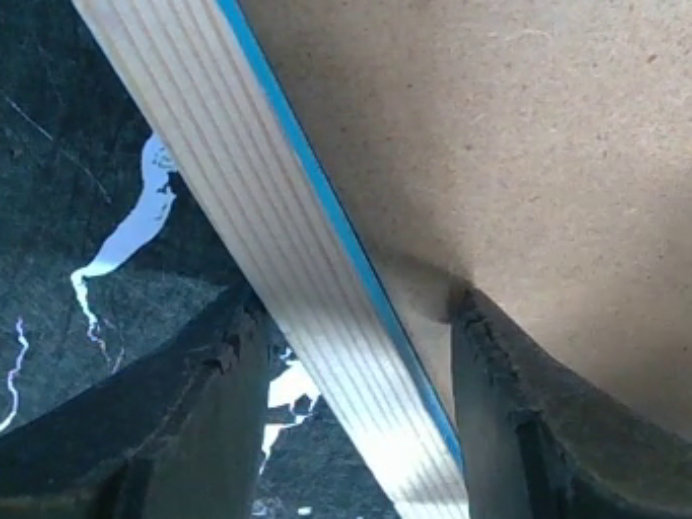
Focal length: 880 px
* **camera-to-surface at (311,136) distance (centimetres):** 12.3
* **the surface at (27,153) distance to camera (centimetres):** 13.2
* **the surface at (376,3) depth estimate (centimetres):** 11.0
* **estimated 3D distance, the surface at (362,284) to the surface at (27,153) (centimetres):** 5.4
* **depth of the surface at (362,284) (centimetres):** 12.9
* **foreground pick, the surface at (277,432) vs the surface at (587,505):** surface at (587,505)
* **distance from camera to the surface at (100,398) (centimetres):** 9.6
